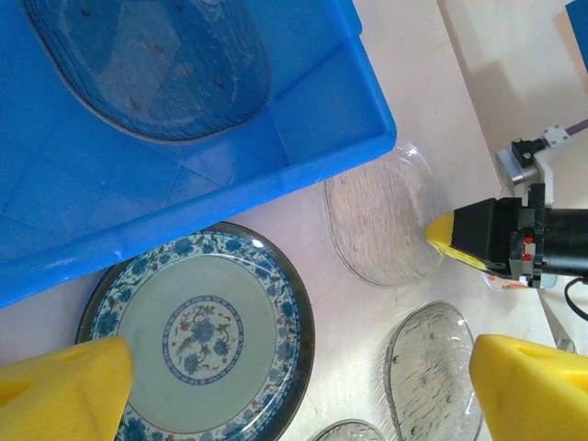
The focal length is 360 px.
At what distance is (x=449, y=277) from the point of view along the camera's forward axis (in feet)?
1.35

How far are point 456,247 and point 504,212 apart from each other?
5.1cm

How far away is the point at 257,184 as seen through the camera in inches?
6.34

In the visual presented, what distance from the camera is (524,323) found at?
50.1 centimetres

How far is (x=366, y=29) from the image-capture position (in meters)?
0.41

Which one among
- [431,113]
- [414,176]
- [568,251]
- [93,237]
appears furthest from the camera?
[431,113]

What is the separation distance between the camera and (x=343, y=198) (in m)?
0.33

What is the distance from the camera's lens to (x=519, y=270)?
295 mm

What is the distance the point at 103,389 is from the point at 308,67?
0.23 m

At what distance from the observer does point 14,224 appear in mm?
179

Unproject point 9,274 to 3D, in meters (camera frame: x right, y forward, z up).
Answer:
(-0.082, 0.102, -0.016)

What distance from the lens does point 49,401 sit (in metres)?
0.07

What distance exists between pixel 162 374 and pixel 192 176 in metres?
0.12

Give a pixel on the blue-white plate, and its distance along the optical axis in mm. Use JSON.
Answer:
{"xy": [197, 335], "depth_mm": 224}

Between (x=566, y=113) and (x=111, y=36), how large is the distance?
22.64 inches

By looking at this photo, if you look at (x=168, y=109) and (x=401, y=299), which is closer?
(x=168, y=109)

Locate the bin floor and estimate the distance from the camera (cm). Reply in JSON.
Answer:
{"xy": [207, 170], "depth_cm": 24.8}

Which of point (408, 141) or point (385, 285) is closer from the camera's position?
point (385, 285)

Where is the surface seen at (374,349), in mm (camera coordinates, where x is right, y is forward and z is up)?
(71, 318, -114)
